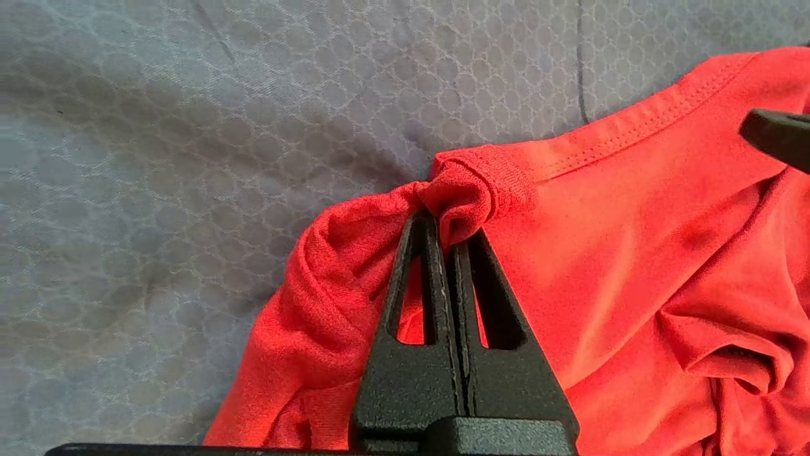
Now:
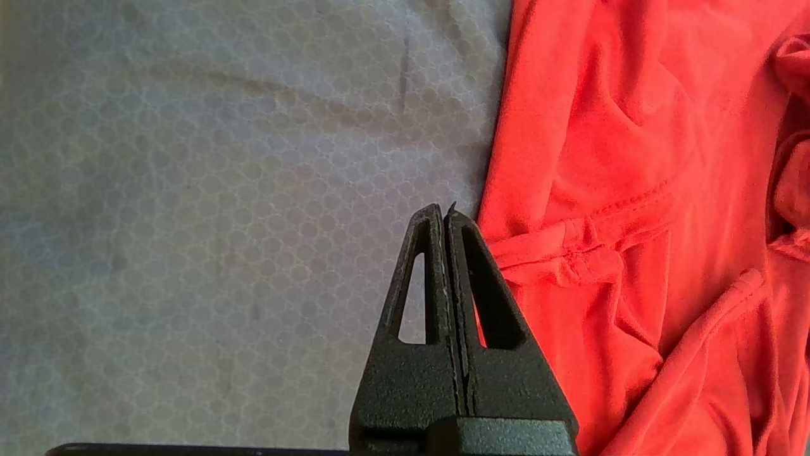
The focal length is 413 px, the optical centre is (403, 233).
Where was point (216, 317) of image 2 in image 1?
out of view
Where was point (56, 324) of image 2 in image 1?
out of view
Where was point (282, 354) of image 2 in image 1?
out of view
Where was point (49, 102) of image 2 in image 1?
out of view
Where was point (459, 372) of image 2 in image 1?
on the gripper
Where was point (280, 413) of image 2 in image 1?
out of view
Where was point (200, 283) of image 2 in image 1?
out of view
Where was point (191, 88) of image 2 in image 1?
out of view
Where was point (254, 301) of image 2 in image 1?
out of view
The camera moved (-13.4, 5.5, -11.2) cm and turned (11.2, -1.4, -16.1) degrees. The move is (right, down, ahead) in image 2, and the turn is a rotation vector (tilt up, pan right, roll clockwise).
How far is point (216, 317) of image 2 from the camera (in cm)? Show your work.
In image 1: out of view, so can't triangulate
Estimated depth ~ 15.5 cm
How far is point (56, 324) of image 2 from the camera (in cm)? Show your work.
In image 1: out of view, so can't triangulate
Estimated depth ~ 14.0 cm
